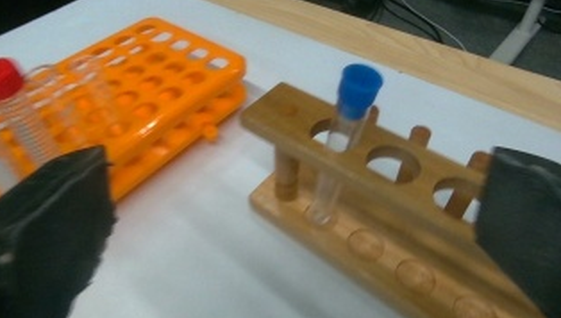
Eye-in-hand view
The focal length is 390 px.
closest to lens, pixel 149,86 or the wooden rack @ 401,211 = the wooden rack @ 401,211
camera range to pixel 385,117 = 315 millimetres
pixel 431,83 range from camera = 375 millimetres
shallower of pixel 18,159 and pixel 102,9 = pixel 18,159
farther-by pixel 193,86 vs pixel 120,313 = 57 millimetres
